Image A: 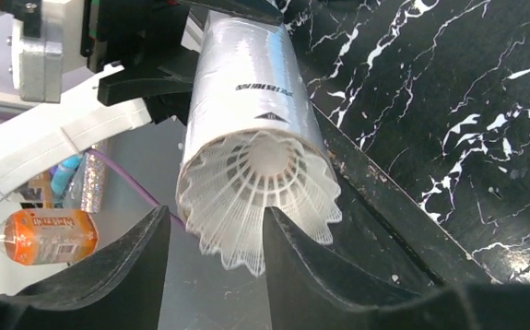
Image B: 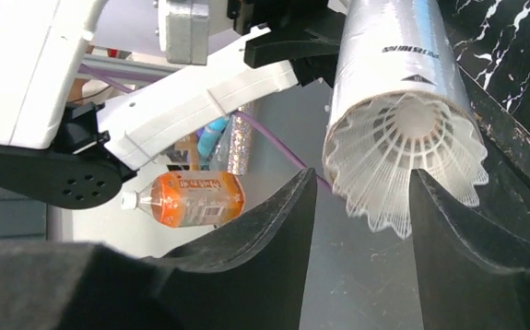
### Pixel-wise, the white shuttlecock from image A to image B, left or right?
Right

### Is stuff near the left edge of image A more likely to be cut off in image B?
No

